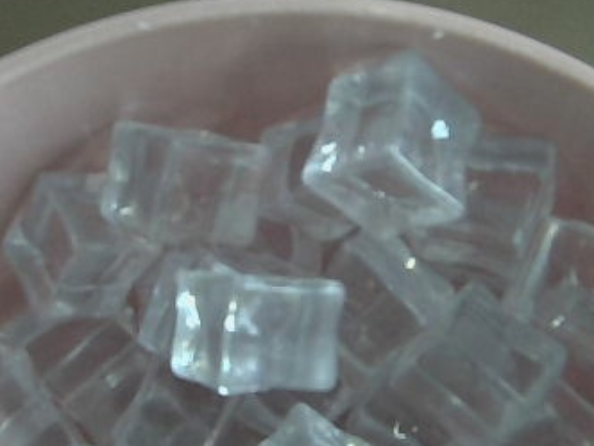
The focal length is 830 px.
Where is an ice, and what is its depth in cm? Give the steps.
Location: (396, 133)
Edge pixels: (370, 229), (423, 61)
Span in the image = √((423 − 370)² + (229 − 61)²) = 176 px
Physical span ≈ 3.1 cm
Depth = focal length × physical span ÷ span in the image = 830 × 3.1 ÷ 176 = 14.6 cm
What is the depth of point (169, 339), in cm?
16.0
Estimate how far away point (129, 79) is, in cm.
13.8
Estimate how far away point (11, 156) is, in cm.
14.3
